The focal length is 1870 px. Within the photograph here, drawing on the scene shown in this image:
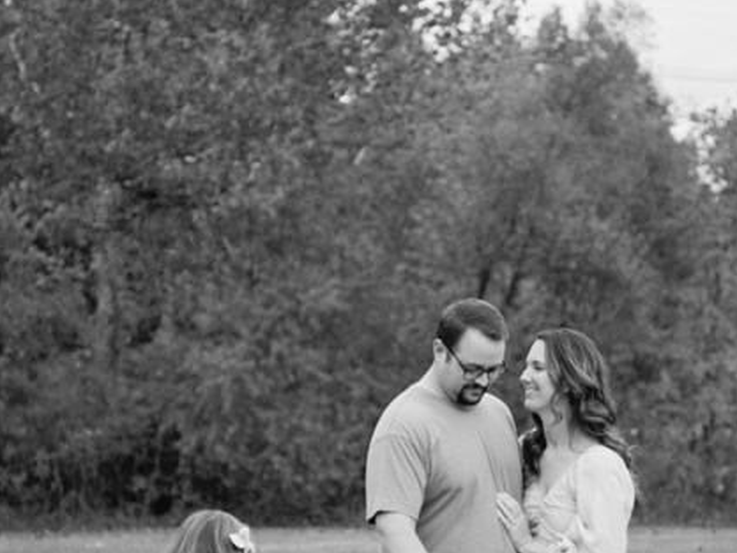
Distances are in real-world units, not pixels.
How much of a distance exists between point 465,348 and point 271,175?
22.5 meters

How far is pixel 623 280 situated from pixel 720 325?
1.88 meters

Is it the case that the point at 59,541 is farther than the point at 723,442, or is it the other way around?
the point at 723,442

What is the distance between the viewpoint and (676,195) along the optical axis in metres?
35.1

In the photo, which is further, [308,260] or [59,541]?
[308,260]

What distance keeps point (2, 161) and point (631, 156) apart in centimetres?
1208

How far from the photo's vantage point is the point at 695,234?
35.0 meters

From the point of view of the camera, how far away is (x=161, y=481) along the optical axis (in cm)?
2841

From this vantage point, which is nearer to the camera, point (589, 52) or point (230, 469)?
point (230, 469)

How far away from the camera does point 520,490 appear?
21.4 ft

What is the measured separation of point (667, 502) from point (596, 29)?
10853mm

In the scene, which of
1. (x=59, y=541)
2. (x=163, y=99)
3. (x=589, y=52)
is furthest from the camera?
(x=589, y=52)

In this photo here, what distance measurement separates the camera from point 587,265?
32.3 m

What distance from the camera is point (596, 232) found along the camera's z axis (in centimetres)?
3201

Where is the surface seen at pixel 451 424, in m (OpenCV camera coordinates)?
(0.28, 0.50, 6.29)

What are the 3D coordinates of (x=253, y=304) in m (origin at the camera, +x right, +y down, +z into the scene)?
(-1.76, 0.44, 28.74)

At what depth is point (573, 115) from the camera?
33.8 meters

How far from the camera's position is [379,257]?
30603 mm

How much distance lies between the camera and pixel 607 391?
6495 millimetres

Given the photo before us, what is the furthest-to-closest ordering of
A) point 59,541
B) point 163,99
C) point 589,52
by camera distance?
1. point 589,52
2. point 163,99
3. point 59,541

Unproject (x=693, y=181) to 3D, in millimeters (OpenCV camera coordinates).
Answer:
(6295, -1846, 36014)

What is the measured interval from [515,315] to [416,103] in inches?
163

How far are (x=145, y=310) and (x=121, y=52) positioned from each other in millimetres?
4000
